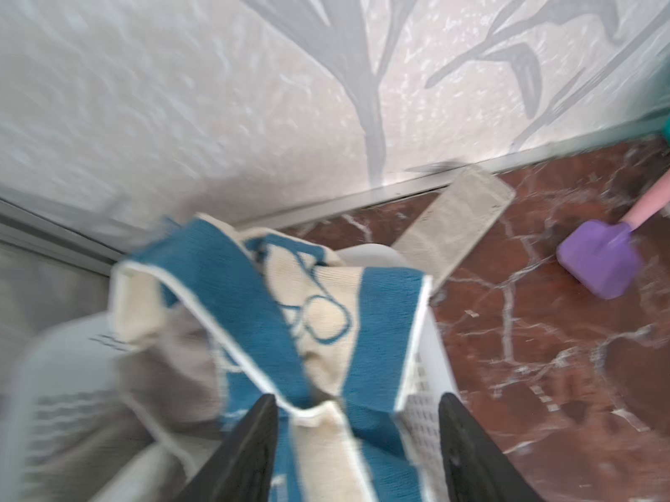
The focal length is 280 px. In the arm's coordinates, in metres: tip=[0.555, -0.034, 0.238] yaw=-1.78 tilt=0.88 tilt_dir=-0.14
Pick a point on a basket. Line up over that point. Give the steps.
Basket: at (62, 398)
Going straight down, the gripper lands at: (368, 393)
Offset right in the picture: about -0.292 m
Offset up in the picture: about -0.004 m
Picture right, in the arm's axes = (cos(yaw), sin(yaw)) = (cos(-1.78), sin(-1.78)) = (-0.208, -0.978)
Picture up, in the arm's axes = (-sin(yaw), cos(yaw)) = (0.978, -0.208)
Move = offset right * picture right + offset up * picture up = -0.292 * (-0.208, -0.978) + (-0.004) * (0.978, -0.208) = (0.057, 0.286) m
New position = tip + move = (0.555, -0.034) + (0.057, 0.286) = (0.612, 0.252) m
Length of the move = sqrt(0.057^2 + 0.286^2) = 0.292 m
Lined up already (within 0.02 m)? 0.292 >= 0.02, so no
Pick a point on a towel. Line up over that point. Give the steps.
Towel: at (313, 325)
Going straight down, the gripper lands at: (368, 393)
Offset right in the picture: about -0.046 m
Offset up in the picture: about 0.050 m
Picture right, in the arm's axes = (cos(yaw), sin(yaw)) = (cos(-1.78), sin(-1.78)) = (-0.208, -0.978)
Picture up, in the arm's axes = (-sin(yaw), cos(yaw)) = (0.978, -0.208)
Move = offset right * picture right + offset up * picture up = -0.046 * (-0.208, -0.978) + 0.050 * (0.978, -0.208) = (0.058, 0.035) m
New position = tip + move = (0.555, -0.034) + (0.058, 0.035) = (0.613, 0.001) m
Length of the move = sqrt(0.058^2 + 0.035^2) = 0.068 m
Lined up already (within 0.02 m)? 0.068 >= 0.02, so no
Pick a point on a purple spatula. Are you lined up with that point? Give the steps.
Purple spatula: at (598, 255)
Going straight down, the gripper lands at: (368, 393)
Offset right in the picture: about 0.258 m
Offset up in the picture: about 0.127 m
Picture right, in the arm's axes = (cos(yaw), sin(yaw)) = (cos(-1.78), sin(-1.78)) = (-0.208, -0.978)
Picture up, in the arm's axes = (-sin(yaw), cos(yaw)) = (0.978, -0.208)
Move = offset right * picture right + offset up * picture up = 0.258 * (-0.208, -0.978) + 0.127 * (0.978, -0.208) = (0.071, -0.279) m
New position = tip + move = (0.555, -0.034) + (0.071, -0.279) = (0.626, -0.313) m
Length of the move = sqrt(0.071^2 + (-0.279)^2) = 0.288 m
Lined up (within 0.02 m)? 0.288 >= 0.02, so no
